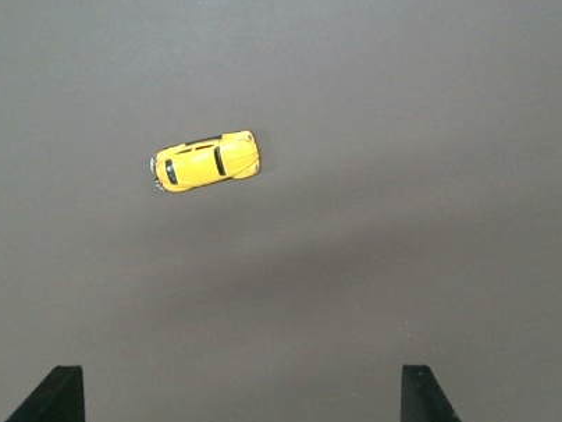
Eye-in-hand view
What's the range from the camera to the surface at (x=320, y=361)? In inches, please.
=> 24.4 in
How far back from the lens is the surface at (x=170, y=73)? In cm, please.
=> 54.0 cm
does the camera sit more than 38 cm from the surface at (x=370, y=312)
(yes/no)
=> Yes
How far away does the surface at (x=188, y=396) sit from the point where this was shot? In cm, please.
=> 62.7 cm
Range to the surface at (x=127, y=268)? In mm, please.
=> 589 mm
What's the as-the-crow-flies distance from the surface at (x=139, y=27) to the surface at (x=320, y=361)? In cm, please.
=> 40.9 cm
